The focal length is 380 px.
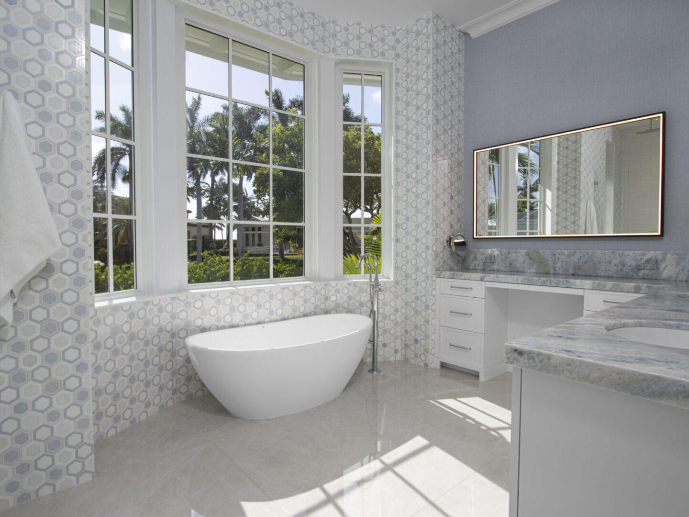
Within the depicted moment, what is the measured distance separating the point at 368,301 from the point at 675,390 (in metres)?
2.81

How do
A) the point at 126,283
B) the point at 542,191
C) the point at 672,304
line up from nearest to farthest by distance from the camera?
1. the point at 672,304
2. the point at 126,283
3. the point at 542,191

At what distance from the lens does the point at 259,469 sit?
178cm

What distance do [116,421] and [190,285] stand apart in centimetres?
94

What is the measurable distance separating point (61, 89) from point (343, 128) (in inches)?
87.3

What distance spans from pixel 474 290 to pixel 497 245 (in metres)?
0.56

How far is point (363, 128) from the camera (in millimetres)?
3461

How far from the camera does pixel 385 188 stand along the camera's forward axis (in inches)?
139

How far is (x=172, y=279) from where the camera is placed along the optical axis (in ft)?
8.11

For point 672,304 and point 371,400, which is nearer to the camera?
point 672,304

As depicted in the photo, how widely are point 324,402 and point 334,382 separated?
6.4 inches

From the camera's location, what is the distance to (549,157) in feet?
9.67

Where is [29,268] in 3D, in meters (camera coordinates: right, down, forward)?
(-1.25, 0.04, 1.46)

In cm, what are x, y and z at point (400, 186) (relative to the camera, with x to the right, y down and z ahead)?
(49, -64, 341)

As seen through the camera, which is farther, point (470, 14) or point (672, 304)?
point (470, 14)

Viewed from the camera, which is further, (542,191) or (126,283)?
(542,191)

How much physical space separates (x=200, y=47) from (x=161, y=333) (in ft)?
6.63

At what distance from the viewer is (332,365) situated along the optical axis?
2.40 meters

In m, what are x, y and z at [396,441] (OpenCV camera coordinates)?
(0.28, 0.98, 2.06)

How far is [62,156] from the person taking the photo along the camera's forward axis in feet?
5.27

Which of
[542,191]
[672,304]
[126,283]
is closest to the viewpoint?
[672,304]

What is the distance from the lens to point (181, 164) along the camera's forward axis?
2.56 metres

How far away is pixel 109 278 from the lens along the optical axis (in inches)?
87.0
